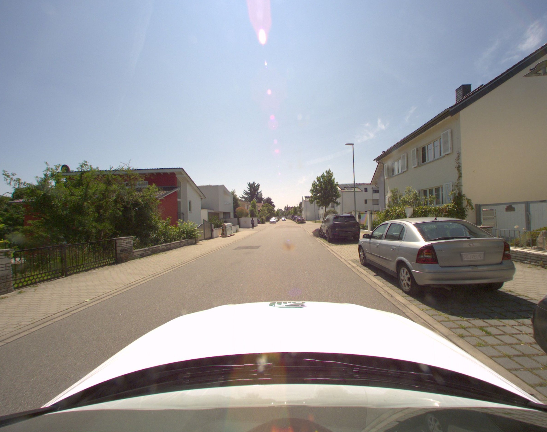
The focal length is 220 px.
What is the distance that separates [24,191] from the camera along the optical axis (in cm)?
814

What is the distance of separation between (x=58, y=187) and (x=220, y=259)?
7.41 metres

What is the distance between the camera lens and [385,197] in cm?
2034

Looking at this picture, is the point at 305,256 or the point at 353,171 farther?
the point at 353,171

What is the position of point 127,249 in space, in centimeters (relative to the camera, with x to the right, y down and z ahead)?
(-572, 131, 903)

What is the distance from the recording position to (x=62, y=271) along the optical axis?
22.1 ft

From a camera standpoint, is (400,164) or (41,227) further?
(400,164)

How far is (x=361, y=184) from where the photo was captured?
195 ft

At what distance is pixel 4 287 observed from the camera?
17.1ft

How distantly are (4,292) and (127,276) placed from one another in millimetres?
2241

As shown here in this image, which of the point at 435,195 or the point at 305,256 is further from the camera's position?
the point at 435,195

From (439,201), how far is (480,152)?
3383 mm

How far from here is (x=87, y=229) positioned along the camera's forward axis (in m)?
10.1

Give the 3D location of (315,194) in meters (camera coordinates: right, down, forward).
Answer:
(3.54, -1.73, 18.34)

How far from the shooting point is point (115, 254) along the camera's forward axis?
9542 millimetres

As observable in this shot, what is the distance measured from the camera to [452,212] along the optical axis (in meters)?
11.1

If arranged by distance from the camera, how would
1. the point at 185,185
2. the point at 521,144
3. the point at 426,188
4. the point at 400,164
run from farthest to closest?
the point at 185,185
the point at 400,164
the point at 426,188
the point at 521,144

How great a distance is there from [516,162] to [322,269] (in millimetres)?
12812

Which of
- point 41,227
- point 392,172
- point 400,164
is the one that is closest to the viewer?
point 41,227

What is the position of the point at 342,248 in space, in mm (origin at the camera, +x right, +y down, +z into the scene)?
(3320, 1548, 10484)

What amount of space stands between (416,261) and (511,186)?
12444mm

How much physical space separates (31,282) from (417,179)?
63.4 ft

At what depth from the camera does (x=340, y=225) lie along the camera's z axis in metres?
12.5
